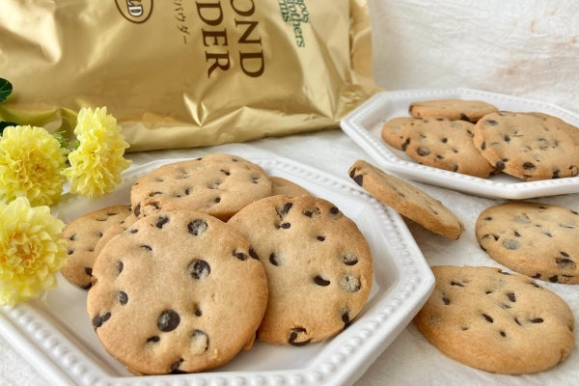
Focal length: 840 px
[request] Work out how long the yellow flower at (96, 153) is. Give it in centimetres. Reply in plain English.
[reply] Maybe 4.0 cm.
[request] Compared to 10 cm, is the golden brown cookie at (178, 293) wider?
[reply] Nope
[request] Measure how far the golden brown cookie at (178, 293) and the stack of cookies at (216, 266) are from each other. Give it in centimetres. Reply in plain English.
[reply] About 1.8 cm.
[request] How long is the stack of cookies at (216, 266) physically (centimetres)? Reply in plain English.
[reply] It's about 11.2 cm long.
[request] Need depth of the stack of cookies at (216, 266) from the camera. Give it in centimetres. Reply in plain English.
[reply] About 30.3 cm from the camera.
